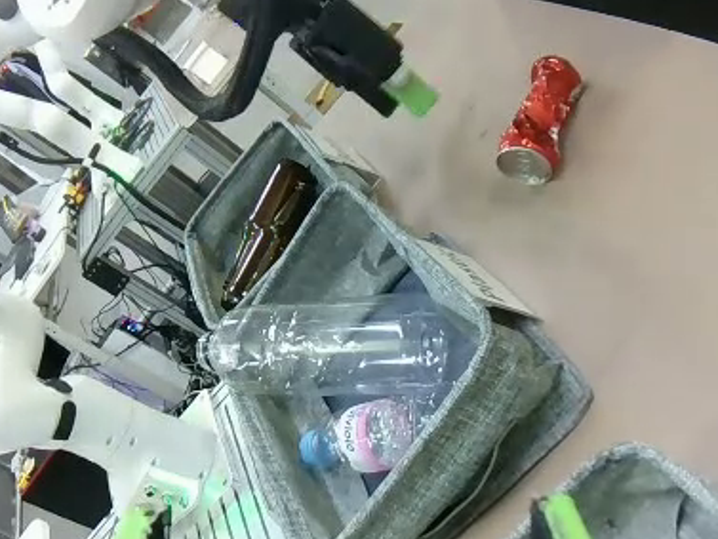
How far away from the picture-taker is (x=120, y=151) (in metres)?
2.21

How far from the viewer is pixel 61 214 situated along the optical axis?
8.314ft

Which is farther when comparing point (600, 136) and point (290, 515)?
point (600, 136)

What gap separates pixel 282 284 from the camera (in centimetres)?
65.0

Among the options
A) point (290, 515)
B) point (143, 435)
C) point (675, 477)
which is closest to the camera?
point (675, 477)

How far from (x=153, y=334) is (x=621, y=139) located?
7.627ft

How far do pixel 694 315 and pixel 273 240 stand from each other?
0.56 metres

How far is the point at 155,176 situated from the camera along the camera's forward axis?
2.18m

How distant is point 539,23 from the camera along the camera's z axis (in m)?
0.75

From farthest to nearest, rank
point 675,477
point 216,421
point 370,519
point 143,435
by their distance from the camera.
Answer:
point 216,421, point 143,435, point 370,519, point 675,477

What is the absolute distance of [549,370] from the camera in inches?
17.81

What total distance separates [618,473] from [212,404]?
2.761 feet

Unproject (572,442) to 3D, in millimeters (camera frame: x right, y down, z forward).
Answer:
(147, 117, 444)

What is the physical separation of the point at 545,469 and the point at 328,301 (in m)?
0.30

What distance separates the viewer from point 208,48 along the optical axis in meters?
2.28

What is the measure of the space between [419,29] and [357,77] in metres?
0.55

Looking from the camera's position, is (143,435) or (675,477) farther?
(143,435)

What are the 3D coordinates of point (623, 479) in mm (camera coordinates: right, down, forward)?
(146, 112, 344)

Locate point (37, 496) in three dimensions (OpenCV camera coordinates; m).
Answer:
(-1.195, 0.828, 2.253)

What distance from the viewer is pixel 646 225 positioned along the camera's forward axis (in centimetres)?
49.6

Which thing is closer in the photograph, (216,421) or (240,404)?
(240,404)

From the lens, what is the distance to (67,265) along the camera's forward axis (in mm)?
2350

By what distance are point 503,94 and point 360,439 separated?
0.41 m
